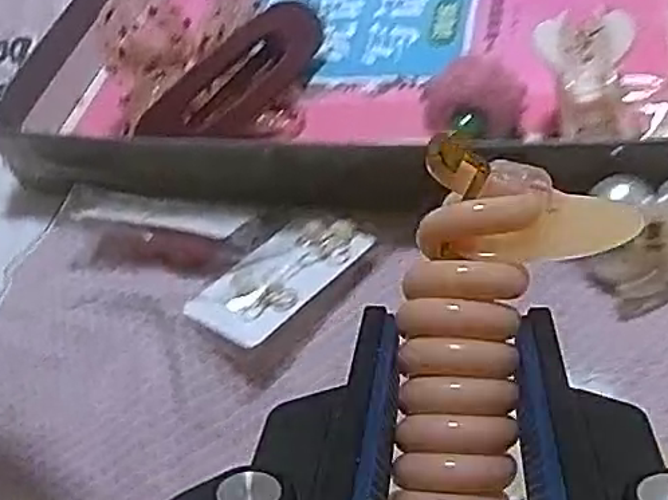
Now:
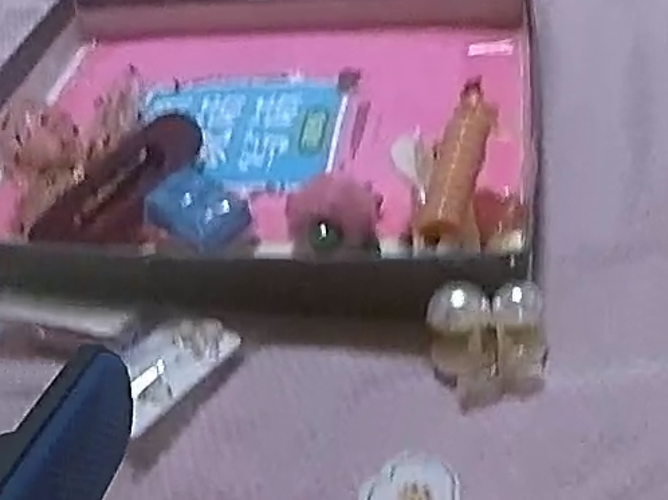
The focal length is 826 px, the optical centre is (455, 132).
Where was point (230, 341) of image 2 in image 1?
[361, 242]
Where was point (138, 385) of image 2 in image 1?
[258, 292]
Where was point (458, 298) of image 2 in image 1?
[619, 191]
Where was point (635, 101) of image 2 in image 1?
out of view
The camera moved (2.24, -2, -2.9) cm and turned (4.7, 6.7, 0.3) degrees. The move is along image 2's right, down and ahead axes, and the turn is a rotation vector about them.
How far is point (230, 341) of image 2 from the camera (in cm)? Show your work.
Match in image 1: (361, 242)
Lens distortion: too large to triangulate
Depth: about 31.3 cm
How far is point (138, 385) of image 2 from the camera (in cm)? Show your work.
Match in image 1: (258, 292)
Lens distortion: too large to triangulate
Depth: about 29.2 cm
